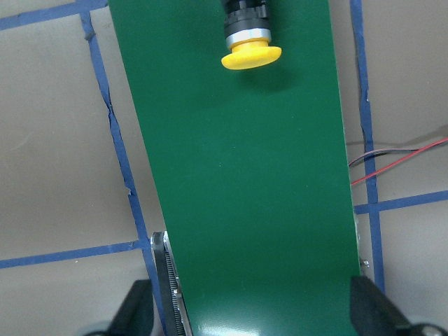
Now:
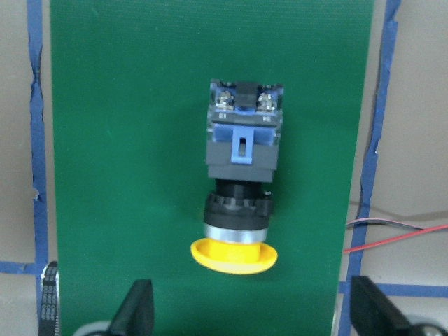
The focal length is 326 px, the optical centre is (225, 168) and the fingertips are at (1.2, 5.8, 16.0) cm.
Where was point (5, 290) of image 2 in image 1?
[122, 263]
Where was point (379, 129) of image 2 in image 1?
[365, 82]
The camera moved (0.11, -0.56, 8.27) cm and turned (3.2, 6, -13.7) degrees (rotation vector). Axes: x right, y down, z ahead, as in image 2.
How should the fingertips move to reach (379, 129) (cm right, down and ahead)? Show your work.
Match in image 1: (365, 82)
Lens distortion: small
With the camera's turn undone = (365, 82) rotated by (-3.2, -6, 13.7) degrees = (338, 134)
Disparity in x = 338 - 379 = -41 px
Pixels from centre = 338 - 225 = 113 px
Depth = (focal length * move right - pixels from centre * move ahead) / disparity = (326 * 0.11 - 113 * 8.27) / (-41) = (35.86 - 934.51) / (-41) = -898.65 / (-41) = 21.9 cm
Right of the camera = (x - centre x) * depth / focal length = (379 - 225) * 21.9 / 326 = 10.3 cm
Down from the camera = (y - centre y) * depth / focal length = (129 - 168) * 21.9 / 326 = -2.6 cm
Offset = (right, down, depth) - fingertips = (10.3, -2.6, 21.9) - (1.2, 5.8, 16.0) = (9.1, -8.4, 5.9) cm
Is that point where the fingertips would close? no
